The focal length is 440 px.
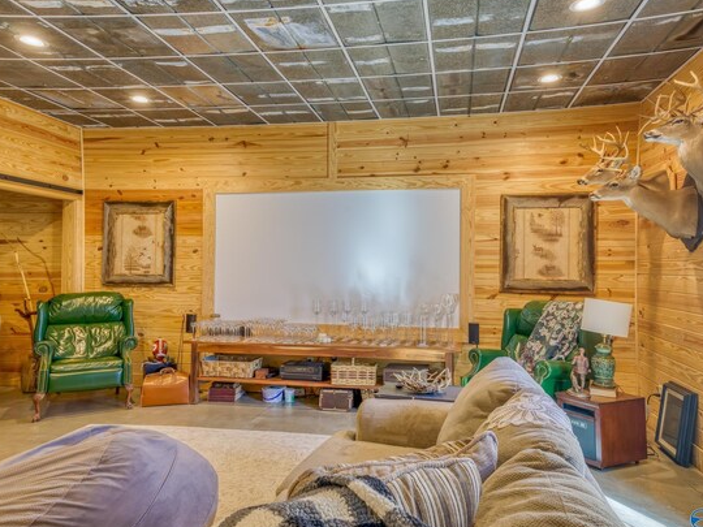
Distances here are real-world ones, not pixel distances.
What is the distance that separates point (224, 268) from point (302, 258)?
92 cm

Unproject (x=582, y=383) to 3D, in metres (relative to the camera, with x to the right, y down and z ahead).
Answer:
(1.69, 0.88, 3.22)

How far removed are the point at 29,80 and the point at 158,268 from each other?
218 cm

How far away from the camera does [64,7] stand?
2.67m

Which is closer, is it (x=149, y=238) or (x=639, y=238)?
(x=639, y=238)

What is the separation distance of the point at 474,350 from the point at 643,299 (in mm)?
1657

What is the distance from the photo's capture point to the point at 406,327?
4.56 m

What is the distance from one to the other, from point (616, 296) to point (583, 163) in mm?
1334

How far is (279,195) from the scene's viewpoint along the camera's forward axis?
16.2 feet

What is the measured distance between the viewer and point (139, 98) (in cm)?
419

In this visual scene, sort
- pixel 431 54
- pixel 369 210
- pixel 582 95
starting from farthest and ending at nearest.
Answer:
pixel 369 210 → pixel 582 95 → pixel 431 54

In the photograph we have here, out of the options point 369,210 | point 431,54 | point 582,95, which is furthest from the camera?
point 369,210

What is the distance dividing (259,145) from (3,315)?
3.74 m

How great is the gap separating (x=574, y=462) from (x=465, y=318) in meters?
3.51

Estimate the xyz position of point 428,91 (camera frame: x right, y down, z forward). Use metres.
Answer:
(0.70, -1.55, 3.97)

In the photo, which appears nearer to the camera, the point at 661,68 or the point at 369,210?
the point at 661,68

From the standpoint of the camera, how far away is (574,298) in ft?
14.2

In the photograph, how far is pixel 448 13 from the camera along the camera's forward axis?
2.70 m

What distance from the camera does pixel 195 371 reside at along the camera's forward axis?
4.56 metres

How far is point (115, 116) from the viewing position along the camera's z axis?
15.5 feet

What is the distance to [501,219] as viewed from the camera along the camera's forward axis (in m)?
4.49

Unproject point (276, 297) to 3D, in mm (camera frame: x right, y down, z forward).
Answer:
(-825, 373, 4880)

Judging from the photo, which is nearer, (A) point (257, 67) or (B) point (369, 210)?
(A) point (257, 67)
